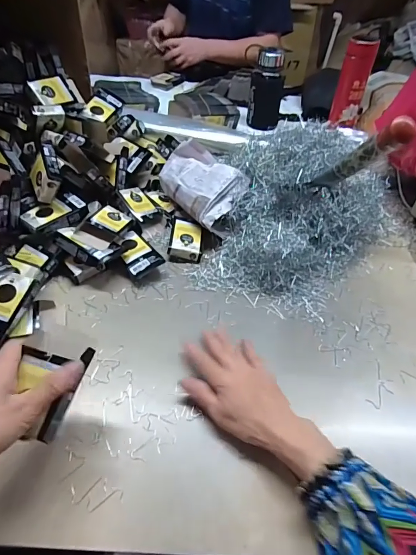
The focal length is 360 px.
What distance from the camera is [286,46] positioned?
212.2 cm

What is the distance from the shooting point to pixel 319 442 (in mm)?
355

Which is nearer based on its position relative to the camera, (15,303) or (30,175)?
(15,303)

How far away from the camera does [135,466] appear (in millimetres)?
378

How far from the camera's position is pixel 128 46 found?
203.5cm

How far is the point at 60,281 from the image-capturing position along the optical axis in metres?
0.55

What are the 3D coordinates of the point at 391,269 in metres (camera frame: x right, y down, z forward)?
(0.307, -0.014, 0.610)

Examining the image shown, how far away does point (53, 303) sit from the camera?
49.9cm

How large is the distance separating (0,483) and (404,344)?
506mm

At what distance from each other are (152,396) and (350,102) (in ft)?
2.60

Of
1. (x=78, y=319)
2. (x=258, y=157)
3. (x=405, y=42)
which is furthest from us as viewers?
(x=405, y=42)

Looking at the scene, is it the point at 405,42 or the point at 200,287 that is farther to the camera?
the point at 405,42

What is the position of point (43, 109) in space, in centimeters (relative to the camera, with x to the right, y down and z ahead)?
(-26.5, -27.2, 58.9)

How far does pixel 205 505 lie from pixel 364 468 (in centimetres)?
15.6

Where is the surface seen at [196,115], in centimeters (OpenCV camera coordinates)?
(-2.7, -37.4, 84.3)

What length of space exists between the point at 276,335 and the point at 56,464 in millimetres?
302

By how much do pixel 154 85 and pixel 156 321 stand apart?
0.90 meters

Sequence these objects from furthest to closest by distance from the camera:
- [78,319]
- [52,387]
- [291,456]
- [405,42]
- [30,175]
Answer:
[405,42] → [30,175] → [78,319] → [291,456] → [52,387]

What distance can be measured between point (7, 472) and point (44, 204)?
370 mm

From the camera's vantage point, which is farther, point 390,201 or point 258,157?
point 390,201

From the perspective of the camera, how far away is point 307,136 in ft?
1.99

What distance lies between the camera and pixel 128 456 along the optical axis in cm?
38.3

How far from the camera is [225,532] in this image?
344 millimetres
